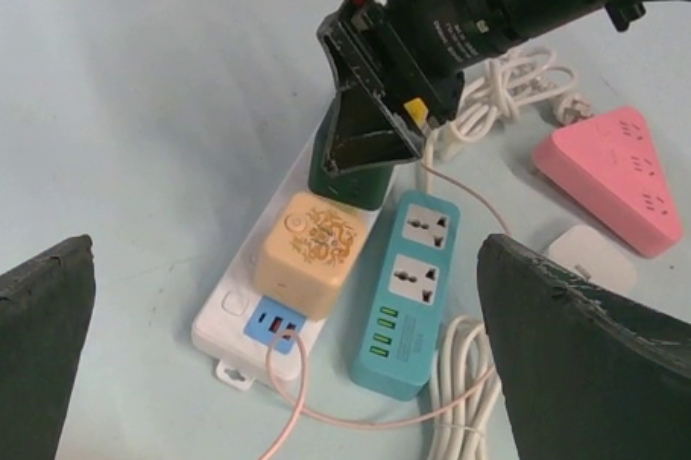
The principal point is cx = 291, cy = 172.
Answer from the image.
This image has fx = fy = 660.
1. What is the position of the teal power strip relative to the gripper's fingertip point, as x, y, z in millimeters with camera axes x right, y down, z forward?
(81, 82, 308)
